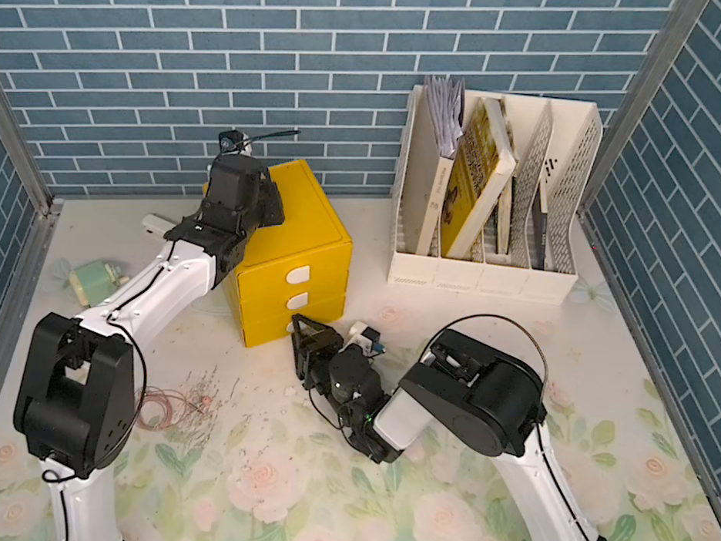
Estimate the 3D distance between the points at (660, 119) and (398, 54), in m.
0.49
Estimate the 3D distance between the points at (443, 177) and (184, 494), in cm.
62.2
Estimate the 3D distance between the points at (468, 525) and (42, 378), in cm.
63.8
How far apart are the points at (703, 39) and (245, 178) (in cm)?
79.5
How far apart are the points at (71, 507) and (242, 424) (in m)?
0.37
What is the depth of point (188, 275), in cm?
62.3
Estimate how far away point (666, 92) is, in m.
1.01
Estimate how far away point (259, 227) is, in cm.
83.8
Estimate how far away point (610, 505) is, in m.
0.84
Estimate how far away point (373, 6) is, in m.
0.94
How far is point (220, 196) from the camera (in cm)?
70.8
